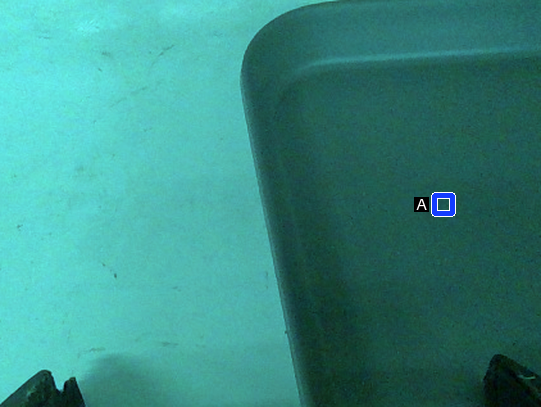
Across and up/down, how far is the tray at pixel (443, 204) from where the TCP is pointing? Right 48 mm, up 17 mm
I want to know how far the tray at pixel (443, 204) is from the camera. ~131 mm
